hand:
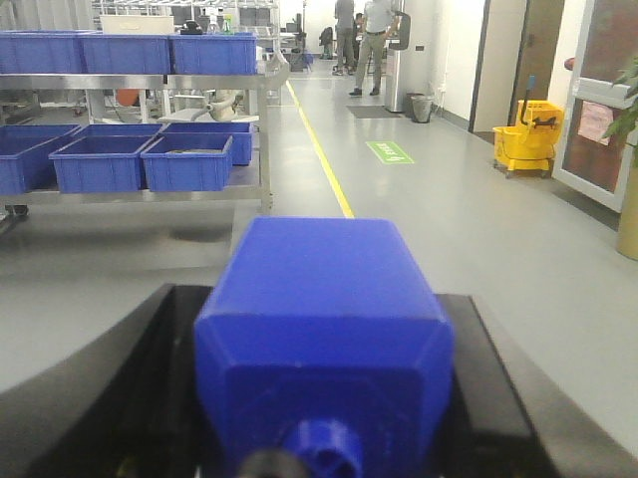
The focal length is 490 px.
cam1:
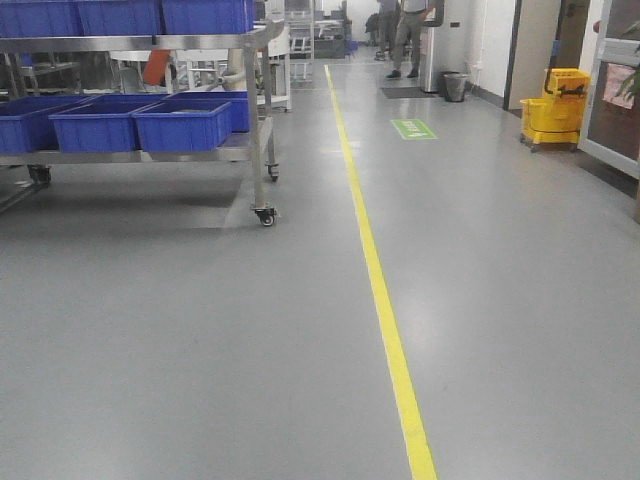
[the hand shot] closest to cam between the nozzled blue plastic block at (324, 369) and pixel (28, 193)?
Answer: nozzled blue plastic block at (324, 369)
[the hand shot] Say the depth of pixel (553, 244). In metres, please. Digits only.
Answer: 2.55
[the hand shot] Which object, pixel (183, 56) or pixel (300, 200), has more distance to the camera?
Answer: pixel (300, 200)
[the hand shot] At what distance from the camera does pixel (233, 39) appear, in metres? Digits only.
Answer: 1.95
